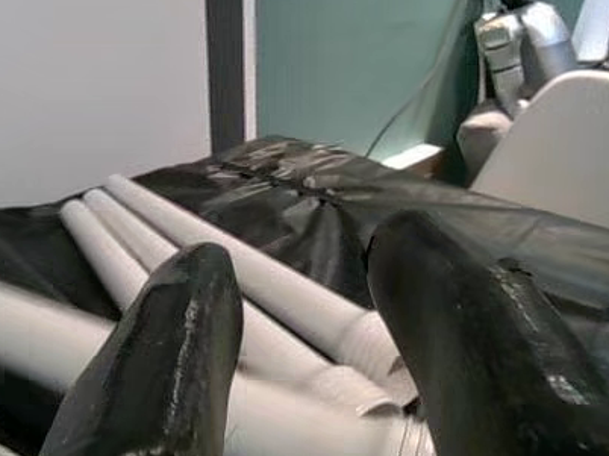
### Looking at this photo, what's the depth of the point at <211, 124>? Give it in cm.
74.7 centimeters.

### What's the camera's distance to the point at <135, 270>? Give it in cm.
42.5 centimeters.

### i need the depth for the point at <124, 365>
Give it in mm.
68 millimeters.

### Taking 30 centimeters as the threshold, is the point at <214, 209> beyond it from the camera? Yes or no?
Yes.

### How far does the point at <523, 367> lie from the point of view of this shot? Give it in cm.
6.6 centimeters.

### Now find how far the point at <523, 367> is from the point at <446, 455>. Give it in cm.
1.9 centimeters.

